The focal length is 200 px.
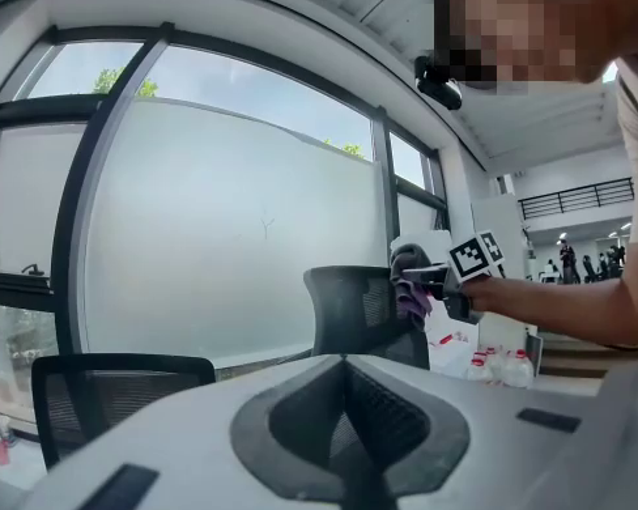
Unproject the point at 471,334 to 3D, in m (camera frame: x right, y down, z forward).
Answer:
(1.374, 0.734, 1.419)

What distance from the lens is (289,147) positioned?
1069 millimetres

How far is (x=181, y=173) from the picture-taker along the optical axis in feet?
2.58

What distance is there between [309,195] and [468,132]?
2.23m

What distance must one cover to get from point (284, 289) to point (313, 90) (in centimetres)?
142.7

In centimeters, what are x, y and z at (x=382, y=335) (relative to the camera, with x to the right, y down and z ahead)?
(14.9, 19.4, 43.5)

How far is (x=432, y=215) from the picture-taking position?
1803 millimetres

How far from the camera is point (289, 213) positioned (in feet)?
3.42

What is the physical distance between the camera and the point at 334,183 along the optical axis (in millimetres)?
1205

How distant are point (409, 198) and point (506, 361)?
167.7 cm

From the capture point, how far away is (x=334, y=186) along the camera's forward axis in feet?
3.95

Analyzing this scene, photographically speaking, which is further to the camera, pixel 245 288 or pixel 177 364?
pixel 245 288

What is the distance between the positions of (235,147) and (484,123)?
270.1 cm

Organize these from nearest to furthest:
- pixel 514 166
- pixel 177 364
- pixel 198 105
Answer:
pixel 177 364 → pixel 198 105 → pixel 514 166

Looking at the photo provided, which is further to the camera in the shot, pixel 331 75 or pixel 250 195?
pixel 331 75

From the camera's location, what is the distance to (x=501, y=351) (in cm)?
118.8

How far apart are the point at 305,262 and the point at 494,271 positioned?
89.2 cm

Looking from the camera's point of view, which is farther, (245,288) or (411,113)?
(411,113)

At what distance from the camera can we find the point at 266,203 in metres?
0.98

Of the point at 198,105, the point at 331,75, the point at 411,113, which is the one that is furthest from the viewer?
the point at 411,113

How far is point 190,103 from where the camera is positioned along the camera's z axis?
79.5cm

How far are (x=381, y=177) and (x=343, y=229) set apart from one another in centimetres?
58.2

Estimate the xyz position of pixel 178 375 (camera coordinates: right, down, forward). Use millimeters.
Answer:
(-343, 287, 382)
